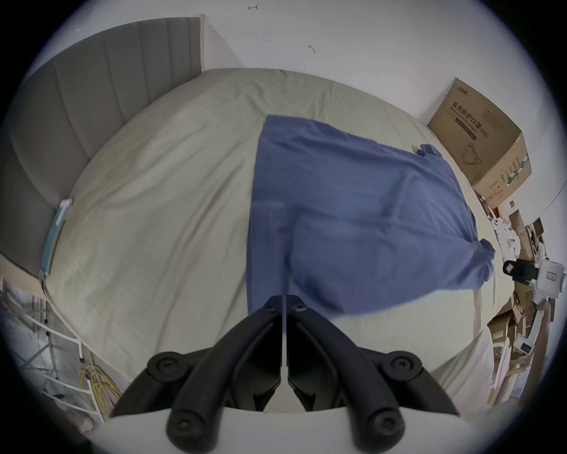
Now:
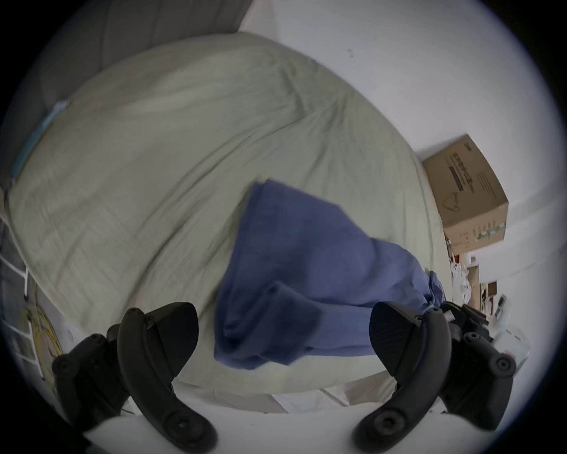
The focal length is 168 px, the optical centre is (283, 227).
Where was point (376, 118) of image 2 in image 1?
[363, 101]
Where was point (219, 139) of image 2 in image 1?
[198, 200]
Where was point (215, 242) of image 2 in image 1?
[210, 297]
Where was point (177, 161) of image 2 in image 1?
[167, 233]
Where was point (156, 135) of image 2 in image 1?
[146, 214]
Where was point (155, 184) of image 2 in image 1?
[155, 259]
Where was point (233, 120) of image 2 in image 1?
[207, 174]
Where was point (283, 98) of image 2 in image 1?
[253, 127]
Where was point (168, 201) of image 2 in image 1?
[167, 270]
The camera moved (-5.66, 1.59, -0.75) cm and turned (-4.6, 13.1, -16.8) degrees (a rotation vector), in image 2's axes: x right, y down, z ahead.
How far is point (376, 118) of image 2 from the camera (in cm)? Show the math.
Match in image 1: (363, 101)
Lens distortion: too large to triangulate
Depth by eye ≈ 58.4 cm
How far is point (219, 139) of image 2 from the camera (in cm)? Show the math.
Match in image 1: (198, 200)
Lens distortion: too large to triangulate
Depth by eye ≈ 16.5 cm
